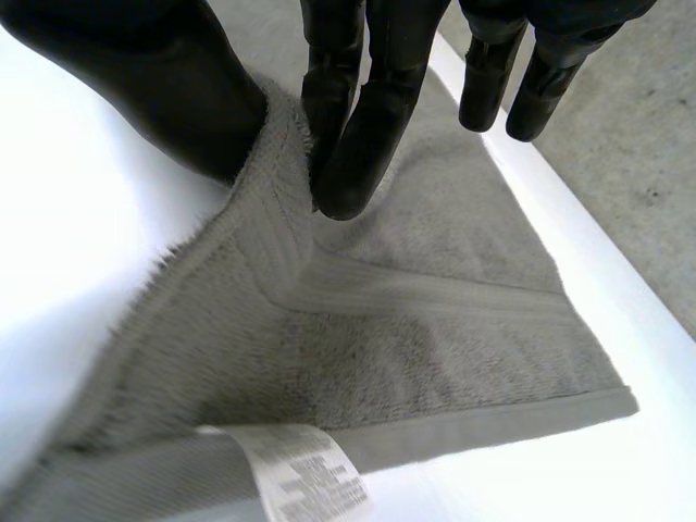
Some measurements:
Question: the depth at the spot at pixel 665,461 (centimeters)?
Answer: 34.2 cm or so.

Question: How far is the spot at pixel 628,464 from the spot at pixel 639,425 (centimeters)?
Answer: Roughly 5.0 cm.

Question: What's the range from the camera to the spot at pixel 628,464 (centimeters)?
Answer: Estimated at 31.6 cm.

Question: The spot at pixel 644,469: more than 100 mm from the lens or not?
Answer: Yes.

